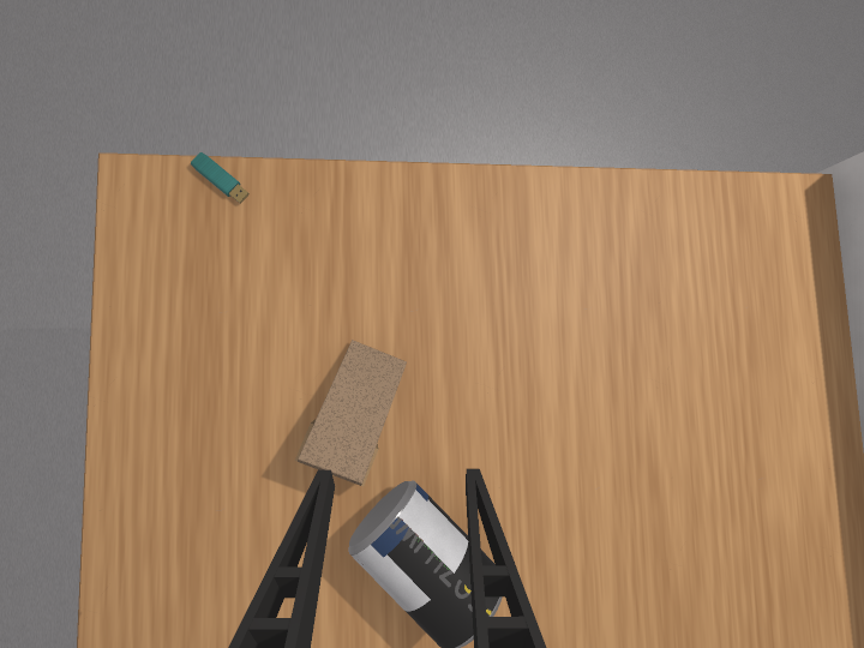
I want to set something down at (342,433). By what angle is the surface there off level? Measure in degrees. 25°.
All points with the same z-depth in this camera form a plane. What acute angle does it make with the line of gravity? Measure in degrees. 80°.
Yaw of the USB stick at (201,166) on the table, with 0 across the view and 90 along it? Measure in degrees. 39°.
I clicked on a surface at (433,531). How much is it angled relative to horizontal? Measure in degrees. 40°.
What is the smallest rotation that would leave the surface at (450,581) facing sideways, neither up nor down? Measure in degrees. 77°.
